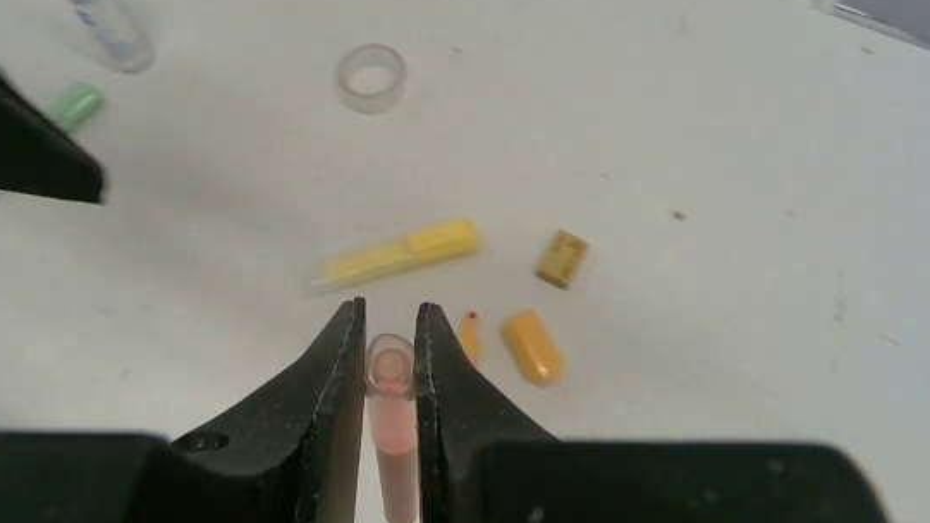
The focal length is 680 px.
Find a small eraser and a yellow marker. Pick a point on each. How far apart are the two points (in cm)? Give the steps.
Small eraser: at (564, 257), depth: about 43.0 cm
Yellow marker: at (452, 239), depth: about 43.5 cm
Gap in the image plane: about 7.2 cm
Depth gap = 43.5 - 43.0 = 0.5 cm
Straight-line distance = sqrt(gap in the image plane^2 + depth gap^2) = sqrt(7.2^2 + 0.5^2) = 7.2 cm
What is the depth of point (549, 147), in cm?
47.8
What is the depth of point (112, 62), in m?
0.540
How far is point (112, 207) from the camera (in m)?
0.484
